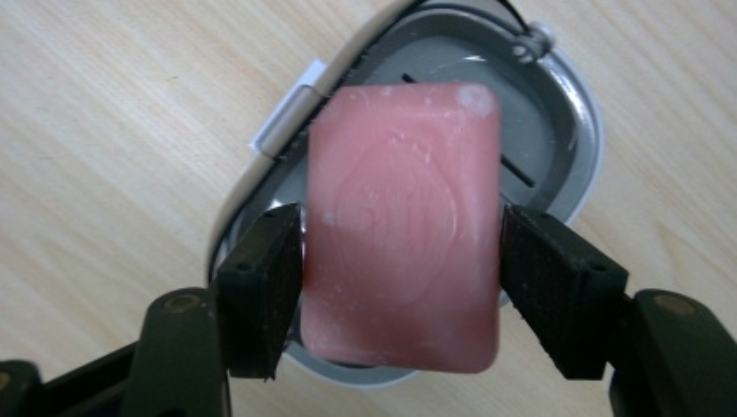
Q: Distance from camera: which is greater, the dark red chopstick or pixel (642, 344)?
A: Can't see any dark red chopstick
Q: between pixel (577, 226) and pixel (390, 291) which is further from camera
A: Pixel (577, 226)
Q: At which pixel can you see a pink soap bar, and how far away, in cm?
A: (404, 235), 8.9 cm
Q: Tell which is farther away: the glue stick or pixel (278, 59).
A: No glue stick in view
